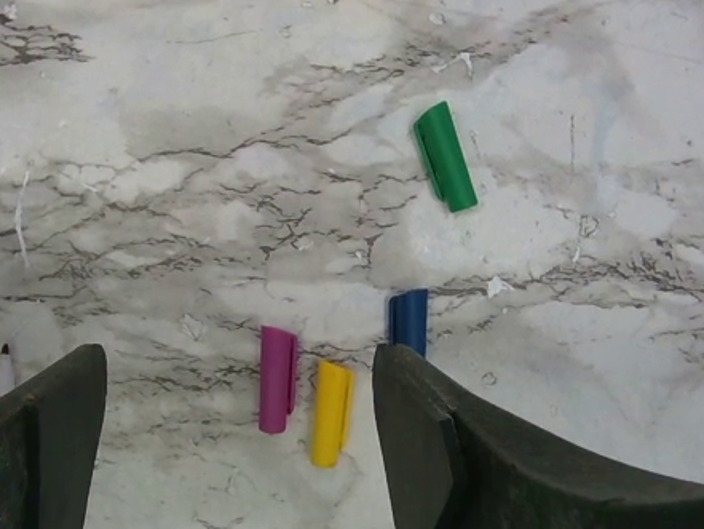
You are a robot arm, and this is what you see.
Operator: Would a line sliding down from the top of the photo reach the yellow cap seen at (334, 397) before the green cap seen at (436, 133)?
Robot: no
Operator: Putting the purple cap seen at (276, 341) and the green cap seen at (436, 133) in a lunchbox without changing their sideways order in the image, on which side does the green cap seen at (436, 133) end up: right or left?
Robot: right
